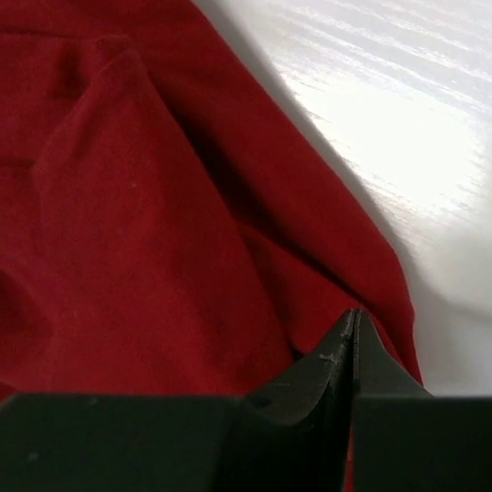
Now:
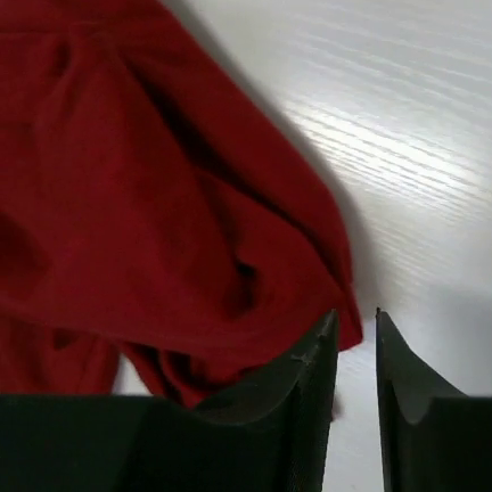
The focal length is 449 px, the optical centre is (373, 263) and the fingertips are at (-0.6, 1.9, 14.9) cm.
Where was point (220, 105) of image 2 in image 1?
[264, 138]
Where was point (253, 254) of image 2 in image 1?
[310, 338]
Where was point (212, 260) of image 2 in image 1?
[263, 348]
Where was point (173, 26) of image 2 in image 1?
[209, 36]
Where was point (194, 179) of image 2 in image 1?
[241, 242]
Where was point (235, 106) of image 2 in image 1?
[281, 139]
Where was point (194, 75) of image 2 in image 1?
[233, 99]
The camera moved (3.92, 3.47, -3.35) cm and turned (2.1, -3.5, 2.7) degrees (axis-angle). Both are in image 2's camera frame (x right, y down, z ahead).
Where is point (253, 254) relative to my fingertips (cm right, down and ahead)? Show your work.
Match in image 1: (310, 338)
Lens distortion: small
Without the rotation = (310, 338) rotated by (-2.1, 3.5, -2.7) degrees = (341, 357)
Shift in y = 357 - 254 = 103 px
Pixels from centre = 357 - 263 = 94 px
Depth = (focal length × move down - pixels from centre × move ahead) / shift = (449 × 3.47 - 94 × (-3.35)) / 103 = (1558.03 - (-314.9)) / 103 = 1872.93 / 103 = 18.2 cm
Right of the camera = (x - centre x) × depth / focal length = (253 - 373) × 18.2 / 449 = -4.9 cm
Down from the camera = (y - centre y) × depth / focal length = (254 - 263) × 18.2 / 449 = -0.4 cm
Offset = (right, down, depth) - fingertips = (-4.9, -0.4, 18.2) - (-0.6, 1.9, 14.9) = (-4.3, -2.3, 3.3) cm
Would the fingertips close on that exact spot? no
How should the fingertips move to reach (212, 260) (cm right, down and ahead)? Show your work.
Match in image 1: (263, 348)
Lens distortion: small
Without the rotation = (263, 348) rotated by (-2.1, 3.5, -2.7) degrees = (295, 368)
Shift in y = 368 - 260 = 108 px
Pixels from centre = 368 - 263 = 105 px
Depth = (focal length × move down - pixels from centre × move ahead) / shift = (449 × 3.47 - 105 × (-3.35)) / 108 = (1558.03 - (-351.75)) / 108 = 1909.78 / 108 = 17.7 cm
Right of the camera = (x - centre x) × depth / focal length = (212 - 373) × 17.7 / 449 = -6.3 cm
Down from the camera = (y - centre y) × depth / focal length = (260 - 263) × 17.7 / 449 = -0.1 cm
Offset = (right, down, depth) - fingertips = (-6.3, -0.1, 17.7) - (-0.6, 1.9, 14.9) = (-5.7, -2.0, 2.8) cm
Would the fingertips close on that exact spot? no
